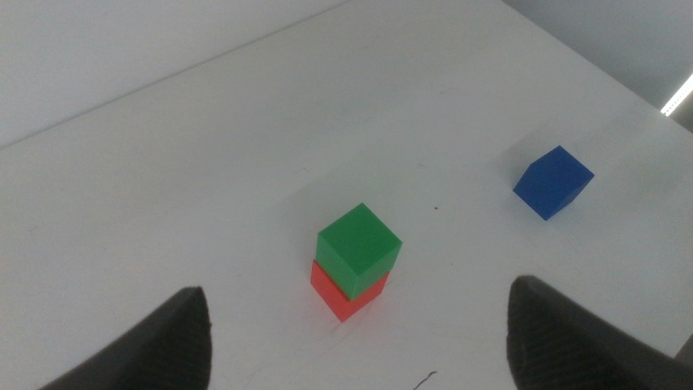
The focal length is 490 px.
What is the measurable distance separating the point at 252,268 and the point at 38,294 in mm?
203

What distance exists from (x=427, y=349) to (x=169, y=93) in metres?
0.451

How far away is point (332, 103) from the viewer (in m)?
0.655

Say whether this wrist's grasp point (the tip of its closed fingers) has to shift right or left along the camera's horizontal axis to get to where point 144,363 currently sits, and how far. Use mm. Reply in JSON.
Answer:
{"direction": "left", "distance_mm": 39}

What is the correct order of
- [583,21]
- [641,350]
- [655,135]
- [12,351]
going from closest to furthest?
[641,350] < [12,351] < [655,135] < [583,21]

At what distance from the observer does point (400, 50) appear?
727 mm

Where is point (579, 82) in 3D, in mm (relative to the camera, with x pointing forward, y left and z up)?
(696, -329, 158)

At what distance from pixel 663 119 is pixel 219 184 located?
1.911 feet

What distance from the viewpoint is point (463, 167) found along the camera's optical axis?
1.956ft

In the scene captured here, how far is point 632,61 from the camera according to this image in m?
0.748

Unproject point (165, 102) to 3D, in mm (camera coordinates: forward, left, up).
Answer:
(633, 233, 119)

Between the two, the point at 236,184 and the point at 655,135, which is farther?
the point at 655,135

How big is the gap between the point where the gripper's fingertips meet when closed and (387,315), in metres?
0.373

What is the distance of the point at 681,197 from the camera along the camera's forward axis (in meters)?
0.579

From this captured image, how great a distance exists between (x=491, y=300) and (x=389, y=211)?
14.4 centimetres

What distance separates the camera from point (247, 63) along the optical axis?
2.259ft

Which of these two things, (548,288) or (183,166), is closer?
(548,288)

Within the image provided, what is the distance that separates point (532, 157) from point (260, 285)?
36.3 centimetres

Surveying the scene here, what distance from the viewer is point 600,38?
30.89 inches

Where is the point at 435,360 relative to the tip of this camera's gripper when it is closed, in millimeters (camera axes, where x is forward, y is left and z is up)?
(337, -79, -122)

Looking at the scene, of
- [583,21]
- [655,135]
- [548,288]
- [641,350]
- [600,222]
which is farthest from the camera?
[583,21]

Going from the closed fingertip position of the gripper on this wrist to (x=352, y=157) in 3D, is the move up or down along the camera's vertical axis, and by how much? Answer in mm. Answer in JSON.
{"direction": "up", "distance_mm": 77}

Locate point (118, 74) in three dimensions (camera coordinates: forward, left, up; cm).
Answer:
(56.0, 25.9, 13.7)

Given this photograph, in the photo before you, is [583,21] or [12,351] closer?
[12,351]

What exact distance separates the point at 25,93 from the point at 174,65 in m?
0.164

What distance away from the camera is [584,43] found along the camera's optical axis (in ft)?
2.672

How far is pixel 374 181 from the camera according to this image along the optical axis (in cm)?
58.1
